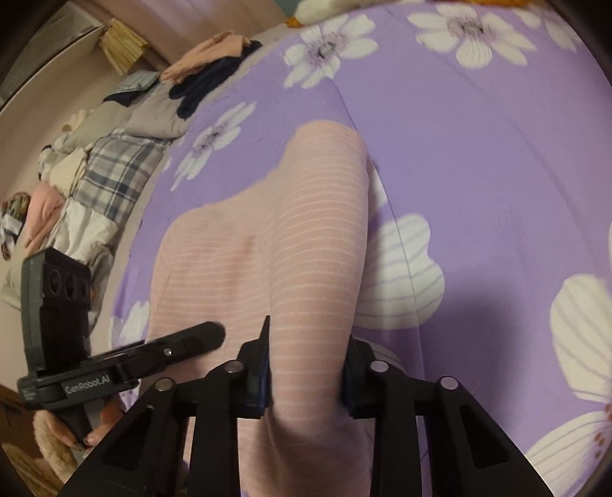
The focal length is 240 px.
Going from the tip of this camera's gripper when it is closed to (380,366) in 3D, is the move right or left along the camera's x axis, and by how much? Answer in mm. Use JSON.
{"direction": "right", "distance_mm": 26}

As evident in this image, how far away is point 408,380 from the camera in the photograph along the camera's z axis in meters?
0.07

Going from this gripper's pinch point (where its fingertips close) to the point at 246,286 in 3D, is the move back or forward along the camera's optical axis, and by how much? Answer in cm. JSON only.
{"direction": "forward", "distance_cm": 2.6}

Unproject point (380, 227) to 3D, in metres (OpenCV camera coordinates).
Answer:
(0.049, -0.023, 0.148)

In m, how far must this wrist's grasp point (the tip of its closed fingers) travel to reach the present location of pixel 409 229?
0.09

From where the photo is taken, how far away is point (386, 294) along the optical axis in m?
0.13

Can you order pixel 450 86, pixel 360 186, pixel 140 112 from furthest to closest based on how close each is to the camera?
1. pixel 140 112
2. pixel 450 86
3. pixel 360 186

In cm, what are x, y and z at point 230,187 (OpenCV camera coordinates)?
(-9.7, -9.7, 28.5)

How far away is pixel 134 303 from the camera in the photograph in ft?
1.02

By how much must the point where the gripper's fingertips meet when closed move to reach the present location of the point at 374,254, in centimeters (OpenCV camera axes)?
(4.2, -4.2, 1.4)

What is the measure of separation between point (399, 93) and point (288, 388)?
29.7 centimetres

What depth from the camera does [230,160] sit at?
0.33 metres

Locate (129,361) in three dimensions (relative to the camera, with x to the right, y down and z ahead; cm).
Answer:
(-8.9, 5.0, 8.8)

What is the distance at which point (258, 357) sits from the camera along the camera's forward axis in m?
0.09

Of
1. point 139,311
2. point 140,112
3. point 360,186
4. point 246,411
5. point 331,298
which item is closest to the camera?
point 246,411

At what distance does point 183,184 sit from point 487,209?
47.2 centimetres

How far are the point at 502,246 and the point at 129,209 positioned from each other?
2.853 feet

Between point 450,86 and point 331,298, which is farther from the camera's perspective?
point 450,86

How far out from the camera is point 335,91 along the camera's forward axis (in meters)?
0.27

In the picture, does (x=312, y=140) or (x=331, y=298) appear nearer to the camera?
(x=331, y=298)

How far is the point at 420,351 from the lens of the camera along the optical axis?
0.350 ft

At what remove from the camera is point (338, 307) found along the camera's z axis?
0.09 metres

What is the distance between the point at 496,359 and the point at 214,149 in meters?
0.49

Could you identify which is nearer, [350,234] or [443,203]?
[350,234]

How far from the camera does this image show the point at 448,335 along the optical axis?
10.2 cm

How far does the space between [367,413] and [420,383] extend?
2.3 centimetres

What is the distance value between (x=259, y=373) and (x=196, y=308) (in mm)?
96
